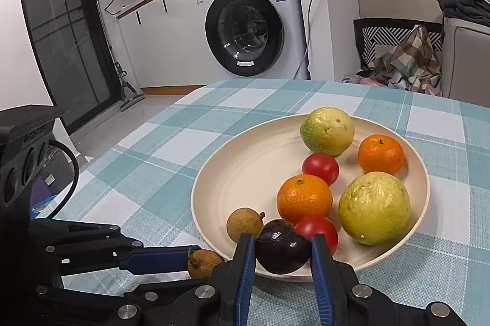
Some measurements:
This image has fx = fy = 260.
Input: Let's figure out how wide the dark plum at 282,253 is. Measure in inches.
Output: 1.0 inches
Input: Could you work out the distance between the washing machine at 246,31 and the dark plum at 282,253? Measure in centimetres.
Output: 155.1 centimetres
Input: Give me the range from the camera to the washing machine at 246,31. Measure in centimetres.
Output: 135.0 centimetres
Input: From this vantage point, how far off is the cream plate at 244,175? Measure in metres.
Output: 0.256 metres
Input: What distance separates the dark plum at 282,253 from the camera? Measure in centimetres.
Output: 11.3 centimetres
